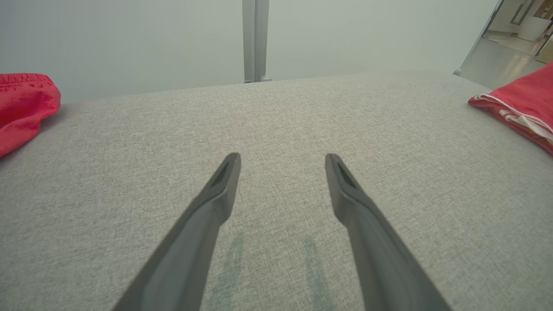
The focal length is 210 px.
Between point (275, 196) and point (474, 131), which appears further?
point (474, 131)

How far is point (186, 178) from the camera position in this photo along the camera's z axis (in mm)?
169

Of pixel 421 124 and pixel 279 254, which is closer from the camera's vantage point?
pixel 279 254

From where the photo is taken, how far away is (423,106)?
30.4cm

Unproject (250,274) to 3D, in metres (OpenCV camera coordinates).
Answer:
(-0.015, 0.074, 0.124)

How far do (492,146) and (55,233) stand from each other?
0.429m

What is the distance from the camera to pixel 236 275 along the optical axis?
0.402 feet

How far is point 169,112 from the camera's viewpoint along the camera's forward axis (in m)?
0.236

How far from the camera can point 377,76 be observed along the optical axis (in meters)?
0.381

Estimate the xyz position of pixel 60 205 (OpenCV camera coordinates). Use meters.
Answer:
(-0.152, 0.040, 0.141)

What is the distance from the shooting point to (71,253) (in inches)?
4.72

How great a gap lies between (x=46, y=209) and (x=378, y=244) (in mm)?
206

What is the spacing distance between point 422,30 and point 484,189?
70.7cm

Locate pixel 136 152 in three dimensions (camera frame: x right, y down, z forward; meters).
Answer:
(-0.123, 0.003, 0.184)

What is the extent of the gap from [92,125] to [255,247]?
209 millimetres

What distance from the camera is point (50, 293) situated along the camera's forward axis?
0.342 ft

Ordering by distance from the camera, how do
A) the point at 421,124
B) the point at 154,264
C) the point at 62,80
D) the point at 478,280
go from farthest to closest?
the point at 62,80
the point at 421,124
the point at 478,280
the point at 154,264

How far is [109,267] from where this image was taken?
118 mm

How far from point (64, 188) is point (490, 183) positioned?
37.5 cm

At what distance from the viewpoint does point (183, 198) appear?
0.507 ft

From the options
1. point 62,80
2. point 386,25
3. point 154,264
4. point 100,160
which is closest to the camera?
point 154,264

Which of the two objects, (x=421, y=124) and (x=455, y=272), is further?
(x=421, y=124)

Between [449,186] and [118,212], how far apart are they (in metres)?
0.274
